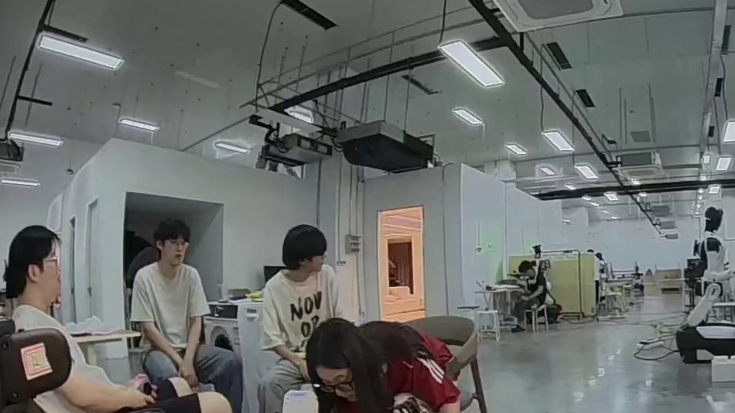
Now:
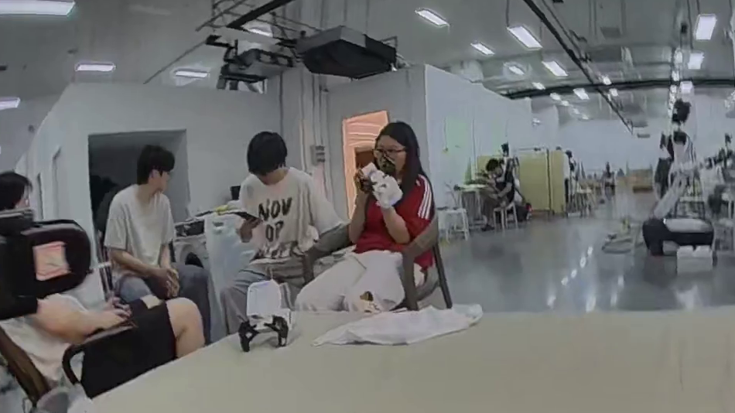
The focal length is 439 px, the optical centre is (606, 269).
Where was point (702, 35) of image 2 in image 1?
[729, 138]
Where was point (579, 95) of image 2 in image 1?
[609, 197]
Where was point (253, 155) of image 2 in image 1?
[288, 246]
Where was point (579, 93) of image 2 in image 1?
[609, 195]
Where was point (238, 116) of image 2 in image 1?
[276, 197]
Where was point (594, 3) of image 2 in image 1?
[625, 108]
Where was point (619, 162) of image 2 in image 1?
[647, 262]
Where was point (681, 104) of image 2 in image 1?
[713, 211]
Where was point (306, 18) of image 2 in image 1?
[348, 109]
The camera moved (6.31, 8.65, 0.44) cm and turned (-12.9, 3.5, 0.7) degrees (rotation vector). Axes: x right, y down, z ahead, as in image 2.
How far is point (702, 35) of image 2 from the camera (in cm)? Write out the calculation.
In image 1: (729, 138)
Lens distortion: too large to triangulate
Depth by eye: about 679.9 cm
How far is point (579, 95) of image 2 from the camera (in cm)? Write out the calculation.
In image 1: (609, 197)
Lens distortion: too large to triangulate
Depth by eye: about 777.2 cm
